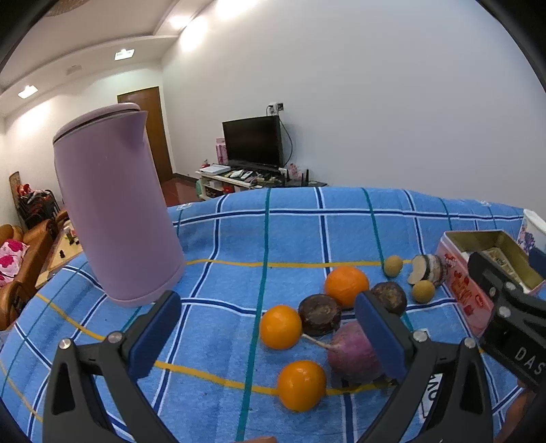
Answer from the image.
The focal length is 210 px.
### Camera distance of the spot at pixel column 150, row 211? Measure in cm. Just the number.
21.1

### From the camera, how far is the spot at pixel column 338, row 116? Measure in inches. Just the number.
48.9

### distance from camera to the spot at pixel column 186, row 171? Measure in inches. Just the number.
138.6

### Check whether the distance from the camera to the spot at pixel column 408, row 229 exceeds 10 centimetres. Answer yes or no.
yes

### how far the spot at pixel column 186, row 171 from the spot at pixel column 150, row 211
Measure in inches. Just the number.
147.1

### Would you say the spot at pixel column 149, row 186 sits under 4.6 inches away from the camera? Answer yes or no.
no

